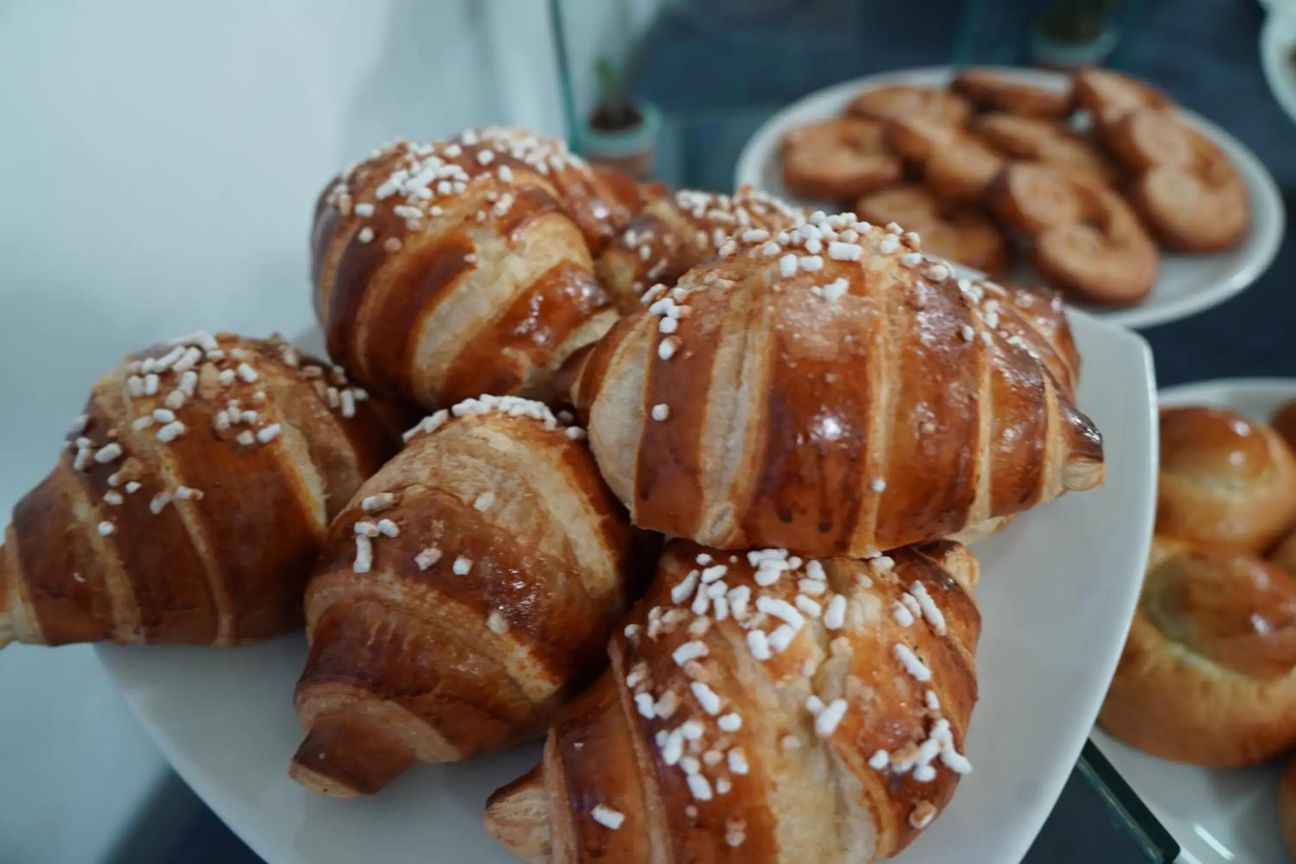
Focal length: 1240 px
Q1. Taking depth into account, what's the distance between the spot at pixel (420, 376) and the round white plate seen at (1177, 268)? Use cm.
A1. 36.5

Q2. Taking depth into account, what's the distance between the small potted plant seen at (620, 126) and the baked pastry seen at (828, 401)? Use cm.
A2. 39.5

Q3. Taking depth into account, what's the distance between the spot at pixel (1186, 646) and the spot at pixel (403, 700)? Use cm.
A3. 26.0

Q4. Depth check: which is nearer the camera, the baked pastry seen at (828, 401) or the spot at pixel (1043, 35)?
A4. baked pastry seen at (828, 401)

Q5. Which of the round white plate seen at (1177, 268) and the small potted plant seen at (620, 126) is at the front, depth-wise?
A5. round white plate

